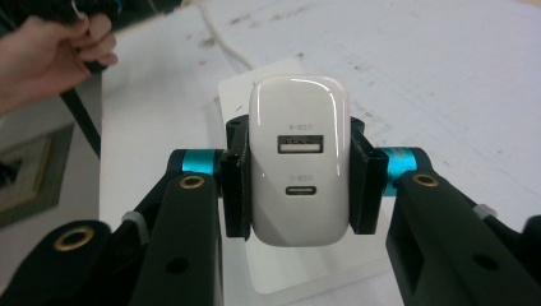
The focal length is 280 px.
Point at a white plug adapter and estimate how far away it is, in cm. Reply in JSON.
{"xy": [299, 105], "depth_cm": 9.0}
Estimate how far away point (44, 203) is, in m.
1.40
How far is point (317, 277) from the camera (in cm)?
15.0
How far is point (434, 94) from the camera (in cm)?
25.5
